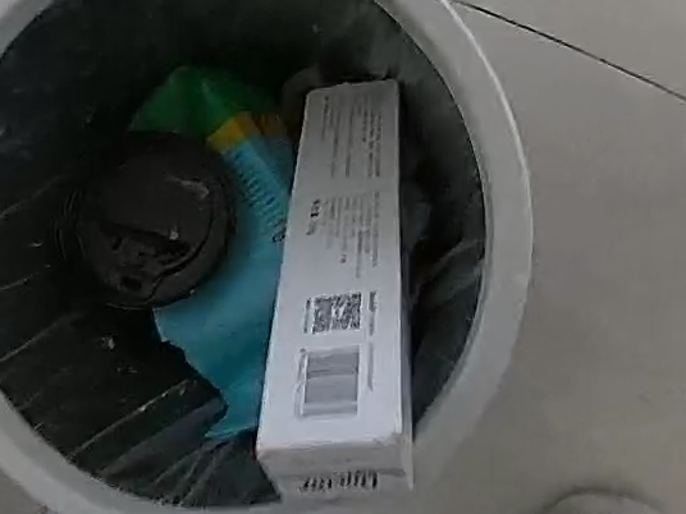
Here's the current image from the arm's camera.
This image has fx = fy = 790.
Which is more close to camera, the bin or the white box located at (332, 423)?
The white box
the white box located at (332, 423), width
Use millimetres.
46 millimeters
